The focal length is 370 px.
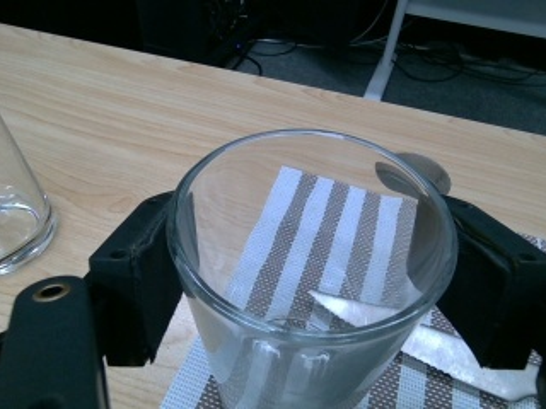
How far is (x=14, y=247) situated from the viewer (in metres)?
0.190

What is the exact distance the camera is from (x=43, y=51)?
1.181 ft

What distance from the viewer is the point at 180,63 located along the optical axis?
35.0cm

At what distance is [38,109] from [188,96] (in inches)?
4.72

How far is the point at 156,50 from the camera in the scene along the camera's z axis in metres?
1.399

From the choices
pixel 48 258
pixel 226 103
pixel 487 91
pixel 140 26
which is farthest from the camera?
pixel 487 91

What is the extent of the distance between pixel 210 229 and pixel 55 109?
263 millimetres

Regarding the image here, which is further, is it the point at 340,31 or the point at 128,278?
the point at 340,31

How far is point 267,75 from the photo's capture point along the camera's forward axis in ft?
5.140

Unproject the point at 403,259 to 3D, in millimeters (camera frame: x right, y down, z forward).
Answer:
(35, 15, 98)

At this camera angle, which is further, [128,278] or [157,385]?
[157,385]

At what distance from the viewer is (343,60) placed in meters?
1.673

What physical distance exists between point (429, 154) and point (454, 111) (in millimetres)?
1348

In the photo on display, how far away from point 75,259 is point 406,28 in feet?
6.389

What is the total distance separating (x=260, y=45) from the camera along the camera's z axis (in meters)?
1.747

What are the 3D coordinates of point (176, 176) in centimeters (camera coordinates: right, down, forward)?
(-6.5, -1.9, 24.9)

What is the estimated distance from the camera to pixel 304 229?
0.425 ft
